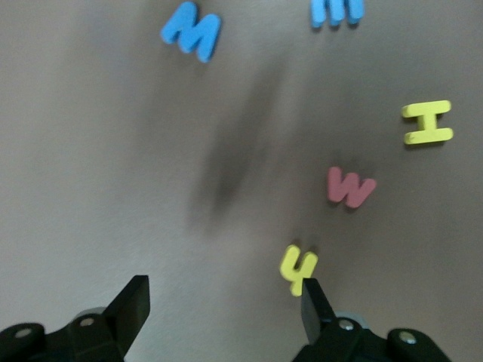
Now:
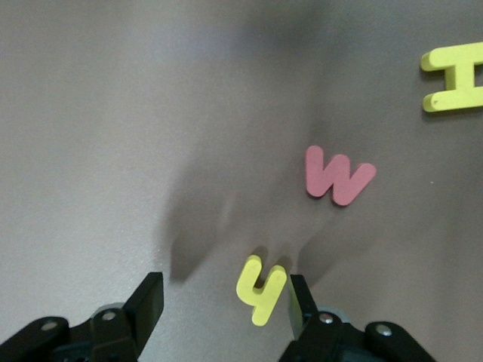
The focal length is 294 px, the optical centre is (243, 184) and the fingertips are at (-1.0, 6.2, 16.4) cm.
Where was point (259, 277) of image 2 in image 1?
[297, 260]
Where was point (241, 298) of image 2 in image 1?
[283, 275]
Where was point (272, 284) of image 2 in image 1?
[307, 265]
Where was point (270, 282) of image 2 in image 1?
[305, 263]
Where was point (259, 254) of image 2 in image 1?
[297, 244]
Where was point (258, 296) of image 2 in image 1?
[297, 273]
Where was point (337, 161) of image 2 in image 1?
[350, 177]
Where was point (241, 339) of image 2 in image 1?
[281, 309]
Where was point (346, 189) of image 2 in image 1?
[357, 196]
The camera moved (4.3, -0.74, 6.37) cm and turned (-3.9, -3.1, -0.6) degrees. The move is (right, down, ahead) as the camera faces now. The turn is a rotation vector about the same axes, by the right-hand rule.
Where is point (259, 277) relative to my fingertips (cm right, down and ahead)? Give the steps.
Same point in image 1: (297, 260)
Lens distortion: small
With the camera's turn undone = (297, 260) rotated by (3.9, 3.1, 0.6) degrees = (312, 240)
Shift in x = 312 - 259 = 53 px
Pixels from centre = 312 - 243 = 69 px
Depth = (focal length * move right - pixels from centre * move ahead) / shift = (294 * 4.3 - 69 * 6.37) / 53 = (1264.2 - 439.53) / 53 = 824.67 / 53 = 15.6 cm
Right of the camera = (x - centre x) * depth / focal length = (259 - 243) * 15.6 / 294 = 0.8 cm
Down from the camera = (y - centre y) * depth / focal length = (277 - 184) * 15.6 / 294 = 4.9 cm
Offset = (right, down, depth) - fingertips = (0.8, 4.9, 15.6) - (-1.0, 6.2, 16.4) = (1.8, -1.3, -0.8) cm
Is that point where the fingertips would close? maybe
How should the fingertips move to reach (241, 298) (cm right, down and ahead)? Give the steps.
Same point in image 1: (283, 275)
Lens distortion: small
With the camera's turn undone = (283, 275) rotated by (3.9, 3.1, 0.6) degrees = (298, 255)
Shift in x = 298 - 241 = 57 px
Pixels from centre = 298 - 243 = 55 px
Depth = (focal length * move right - pixels from centre * move ahead) / shift = (294 * 4.3 - 55 * 6.37) / 57 = (1264.2 - 350.35) / 57 = 913.85 / 57 = 16.0 cm
Right of the camera = (x - centre x) * depth / focal length = (241 - 243) * 16.0 / 294 = -0.1 cm
Down from the camera = (y - centre y) * depth / focal length = (298 - 184) * 16.0 / 294 = 6.2 cm
Offset = (right, down, depth) - fingertips = (-0.1, 6.2, 16.0) - (-1.0, 6.2, 16.4) = (0.9, 0.0, -0.4) cm
Is that point where the fingertips would close? yes
